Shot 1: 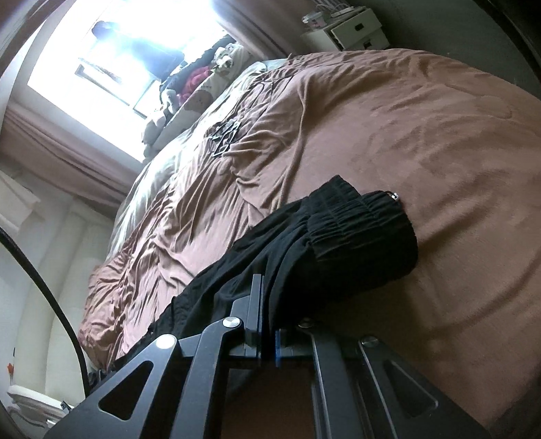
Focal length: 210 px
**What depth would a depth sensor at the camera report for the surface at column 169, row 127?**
roughly 4.5 feet

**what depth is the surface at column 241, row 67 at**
roughly 4.1 feet

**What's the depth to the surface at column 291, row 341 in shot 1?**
roughly 0.2 feet

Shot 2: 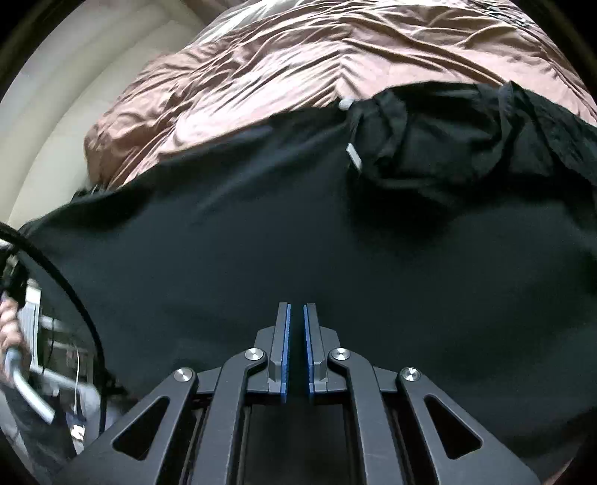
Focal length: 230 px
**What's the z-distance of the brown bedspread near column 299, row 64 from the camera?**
roughly 1.0 feet

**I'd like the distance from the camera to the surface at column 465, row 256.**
roughly 0.4 feet

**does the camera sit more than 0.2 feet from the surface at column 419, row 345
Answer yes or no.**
yes

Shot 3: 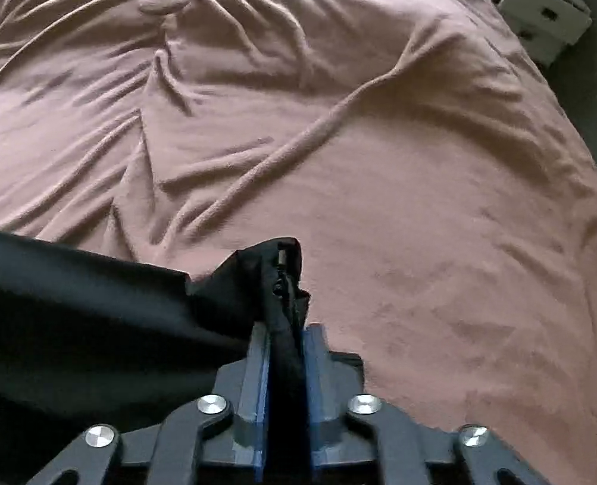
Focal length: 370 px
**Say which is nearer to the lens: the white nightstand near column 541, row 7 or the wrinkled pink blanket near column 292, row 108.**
the wrinkled pink blanket

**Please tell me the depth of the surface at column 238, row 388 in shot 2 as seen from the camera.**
roughly 0.2 feet

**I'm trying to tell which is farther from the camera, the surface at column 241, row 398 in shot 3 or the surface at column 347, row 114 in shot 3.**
the surface at column 347, row 114 in shot 3

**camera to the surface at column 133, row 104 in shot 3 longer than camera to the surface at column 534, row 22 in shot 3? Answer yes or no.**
no

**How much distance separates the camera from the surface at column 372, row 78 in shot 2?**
roughly 0.8 feet

